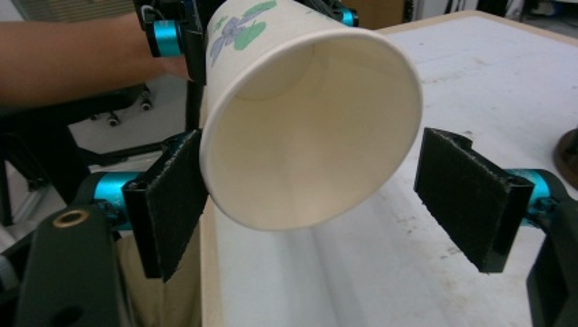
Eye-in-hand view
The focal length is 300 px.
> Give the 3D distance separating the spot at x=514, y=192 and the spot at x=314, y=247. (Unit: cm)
16.8
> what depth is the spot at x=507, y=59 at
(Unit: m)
0.401
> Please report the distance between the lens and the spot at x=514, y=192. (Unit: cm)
6.7
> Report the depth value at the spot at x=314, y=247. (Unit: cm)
22.1
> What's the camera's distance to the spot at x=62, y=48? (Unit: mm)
284
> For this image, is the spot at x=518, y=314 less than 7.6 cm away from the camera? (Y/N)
N
